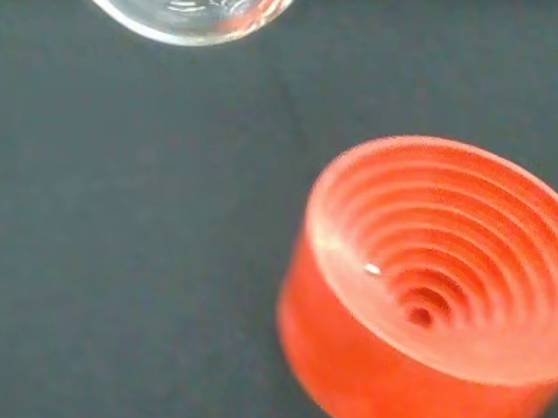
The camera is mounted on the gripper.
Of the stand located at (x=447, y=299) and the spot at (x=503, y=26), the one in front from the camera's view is the stand located at (x=447, y=299).
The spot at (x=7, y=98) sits 0.34 meters from the camera.
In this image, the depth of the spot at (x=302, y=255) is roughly 0.28 meters.
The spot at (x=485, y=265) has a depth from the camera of 0.31 meters.
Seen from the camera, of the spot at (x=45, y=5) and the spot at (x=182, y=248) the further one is the spot at (x=45, y=5).
